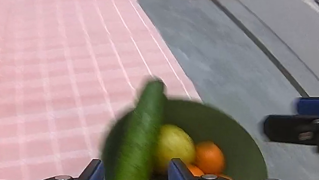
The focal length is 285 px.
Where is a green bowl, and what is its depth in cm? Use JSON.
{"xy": [241, 144], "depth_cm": 34.1}
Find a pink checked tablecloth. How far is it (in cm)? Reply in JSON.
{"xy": [11, 56], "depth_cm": 49.7}
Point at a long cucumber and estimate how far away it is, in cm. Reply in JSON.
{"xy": [140, 144], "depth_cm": 29.0}
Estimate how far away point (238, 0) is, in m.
1.833
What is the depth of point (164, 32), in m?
1.387
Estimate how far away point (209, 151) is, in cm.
34.8
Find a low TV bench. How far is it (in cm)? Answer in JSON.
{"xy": [306, 3], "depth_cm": 129.9}
